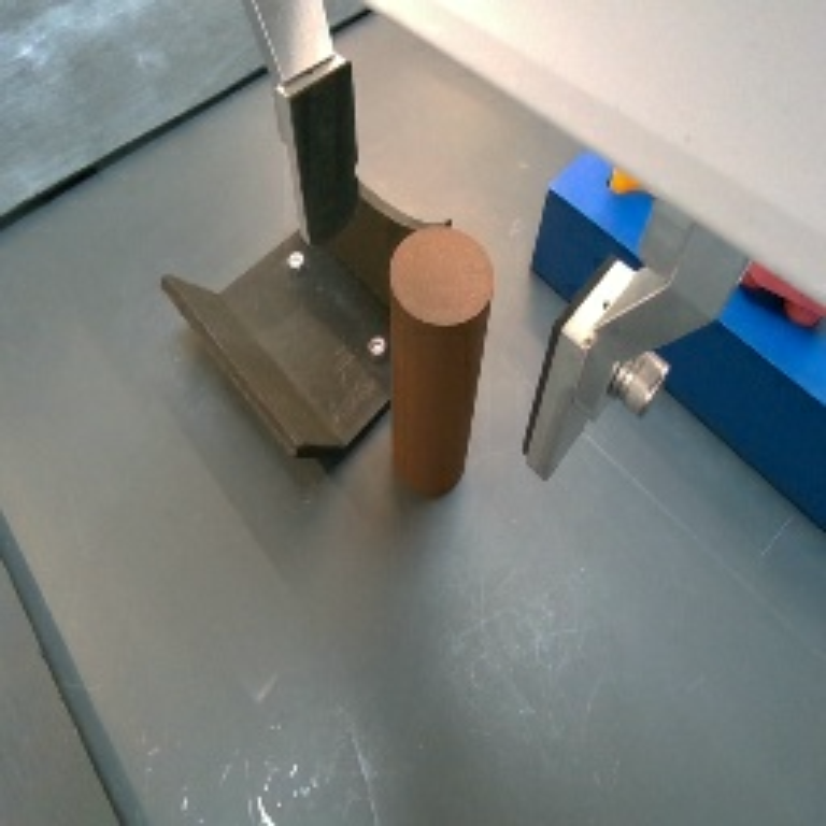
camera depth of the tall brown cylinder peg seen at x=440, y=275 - 7.5 inches.
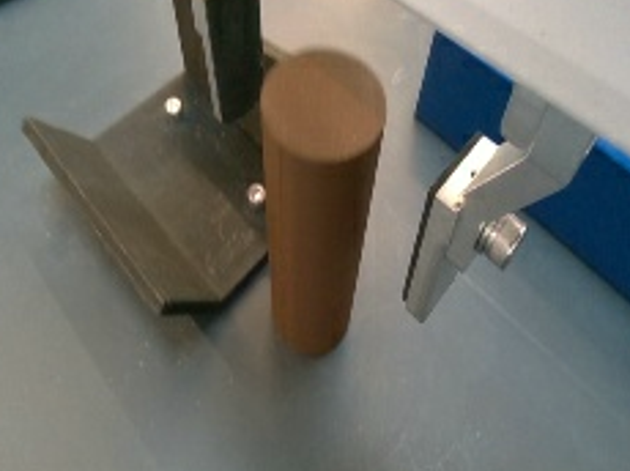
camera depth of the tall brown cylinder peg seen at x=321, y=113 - 5.2 inches.
